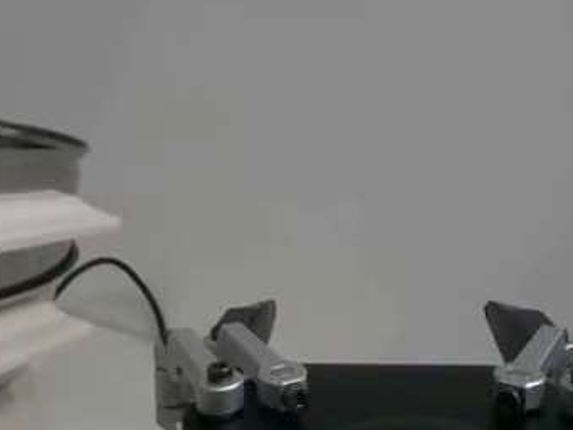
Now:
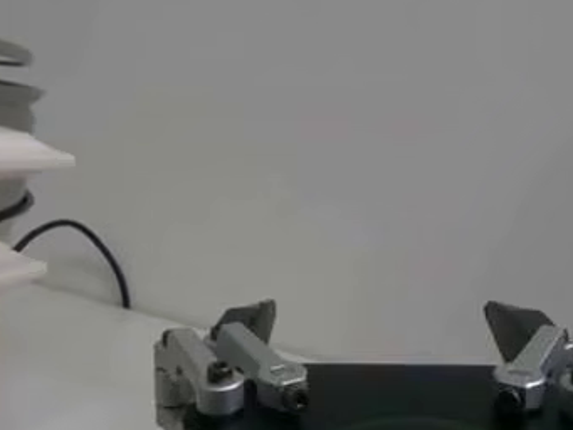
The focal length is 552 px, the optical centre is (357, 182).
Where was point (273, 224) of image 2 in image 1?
[307, 260]
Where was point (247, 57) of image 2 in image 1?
[282, 95]
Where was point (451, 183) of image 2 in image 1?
[488, 221]
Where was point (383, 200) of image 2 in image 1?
[419, 237]
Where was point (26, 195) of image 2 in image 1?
[71, 248]
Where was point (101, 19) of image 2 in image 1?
[138, 57]
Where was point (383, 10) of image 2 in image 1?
[418, 47]
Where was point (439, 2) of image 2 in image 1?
[474, 38]
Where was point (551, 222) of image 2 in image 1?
out of view
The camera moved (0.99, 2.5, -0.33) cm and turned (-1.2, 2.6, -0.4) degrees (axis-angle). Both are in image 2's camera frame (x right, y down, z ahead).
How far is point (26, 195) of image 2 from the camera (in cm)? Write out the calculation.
Same point in image 1: (71, 248)
Lens distortion: small
With the camera's turn undone = (71, 248) rotated by (1.2, -2.6, 0.4) degrees = (39, 236)
Disparity in y = 236 - 195 = 41 px
Pixels from centre = 236 - 182 = 54 px
Depth = (focal length * move down - pixels from centre * move ahead) / disparity = (552 * 2.5 - 54 * (-0.33)) / 41 = (1380 - (-17.82)) / 41 = 1397.82 / 41 = 34.1 cm
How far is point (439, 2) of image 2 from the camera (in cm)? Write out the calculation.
Same point in image 1: (474, 38)
Lens distortion: small
With the camera's turn undone = (474, 38) rotated by (1.2, -2.6, 0.4) degrees = (450, 28)
Disparity in y = 28 - 2 = 26 px
Pixels from centre = 28 - 182 = -154 px
Depth = (focal length * move down - pixels from centre * move ahead) / disparity = (552 * 2.5 - (-154) * (-0.33)) / 26 = (1380 - 50.82) / 26 = 1329.18 / 26 = 51.1 cm
